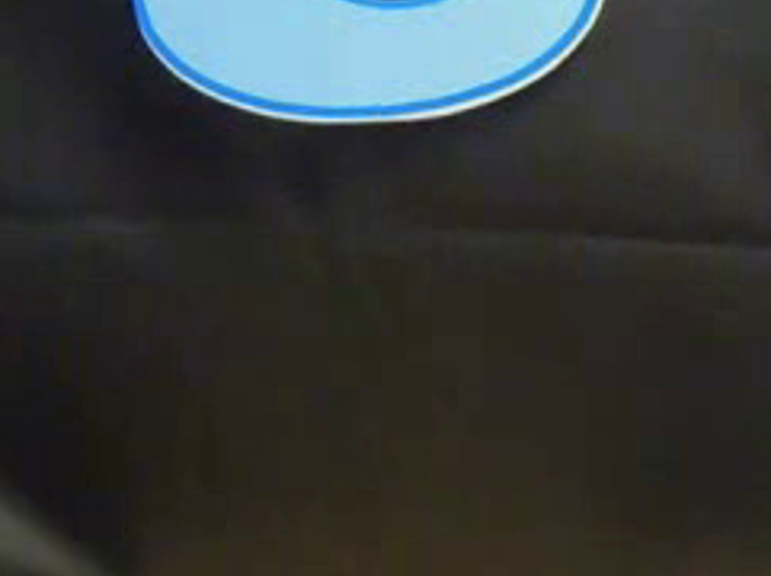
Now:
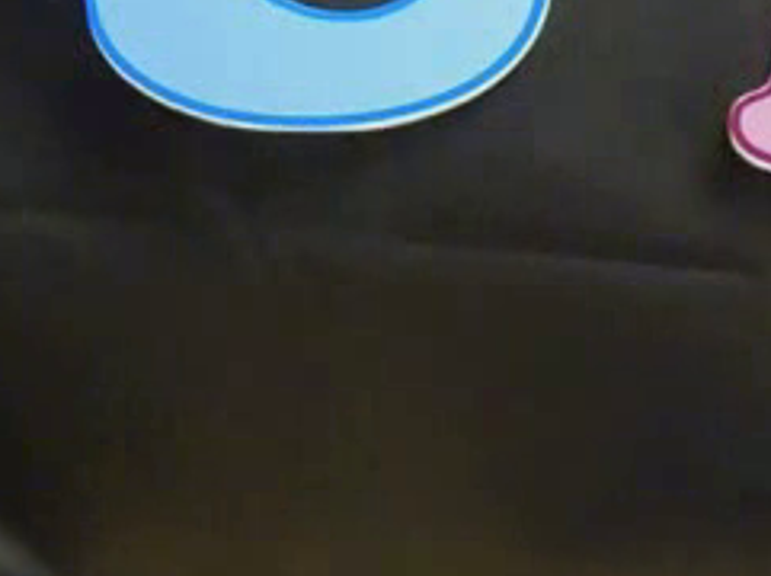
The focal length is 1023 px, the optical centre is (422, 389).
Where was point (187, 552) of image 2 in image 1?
[261, 559]
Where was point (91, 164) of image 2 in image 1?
[149, 166]
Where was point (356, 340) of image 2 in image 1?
[429, 335]
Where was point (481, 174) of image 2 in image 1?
[547, 160]
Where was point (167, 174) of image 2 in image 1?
[228, 173]
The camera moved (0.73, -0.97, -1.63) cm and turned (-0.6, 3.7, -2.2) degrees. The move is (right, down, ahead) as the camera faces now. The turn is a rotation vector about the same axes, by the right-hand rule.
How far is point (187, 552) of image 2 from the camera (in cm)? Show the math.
Same point in image 1: (261, 559)
Lens distortion: too large to triangulate
Depth ≈ 69.2 cm
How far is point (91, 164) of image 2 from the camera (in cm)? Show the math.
Same point in image 1: (149, 166)
Lens distortion: too large to triangulate
Depth ≈ 60.1 cm
